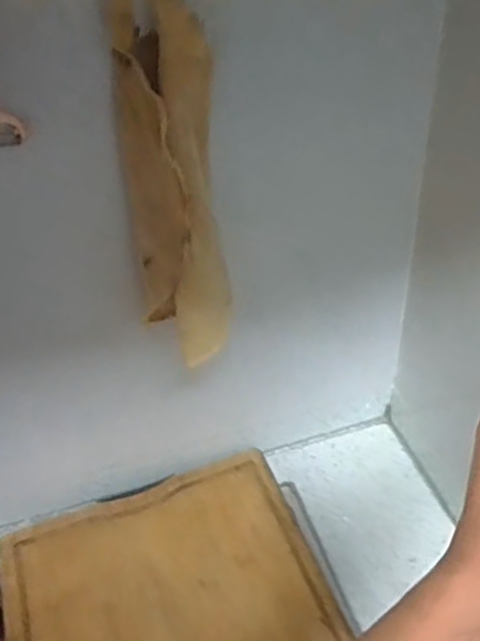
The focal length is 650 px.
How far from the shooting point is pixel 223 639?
0.640m

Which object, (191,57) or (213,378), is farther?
(213,378)

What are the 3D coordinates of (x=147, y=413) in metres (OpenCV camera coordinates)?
(-0.109, 0.109, 0.770)

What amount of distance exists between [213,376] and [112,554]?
0.221 metres

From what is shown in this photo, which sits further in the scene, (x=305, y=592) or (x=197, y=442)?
(x=197, y=442)

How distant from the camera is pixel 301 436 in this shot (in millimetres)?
838

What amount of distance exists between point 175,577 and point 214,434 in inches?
6.81

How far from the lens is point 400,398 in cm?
85.1

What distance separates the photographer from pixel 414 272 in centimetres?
70.8

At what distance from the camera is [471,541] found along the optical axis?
31.7 cm

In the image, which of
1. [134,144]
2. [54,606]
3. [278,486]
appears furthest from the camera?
[278,486]

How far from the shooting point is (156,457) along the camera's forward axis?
78.7 centimetres

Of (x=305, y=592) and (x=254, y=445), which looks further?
(x=254, y=445)

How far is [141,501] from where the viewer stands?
0.764m

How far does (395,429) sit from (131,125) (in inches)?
21.91

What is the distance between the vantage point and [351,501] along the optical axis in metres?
0.778

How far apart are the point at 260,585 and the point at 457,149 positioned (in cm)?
47.9

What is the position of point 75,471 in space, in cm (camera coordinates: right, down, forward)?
(-19.5, 17.8, 77.6)

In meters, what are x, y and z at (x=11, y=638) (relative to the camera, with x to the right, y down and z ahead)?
(-0.227, 0.314, 0.656)

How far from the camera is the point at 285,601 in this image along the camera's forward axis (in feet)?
2.181

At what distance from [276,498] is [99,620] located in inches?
8.94

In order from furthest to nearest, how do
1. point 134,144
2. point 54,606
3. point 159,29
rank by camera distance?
1. point 54,606
2. point 134,144
3. point 159,29

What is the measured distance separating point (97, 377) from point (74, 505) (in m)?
0.162
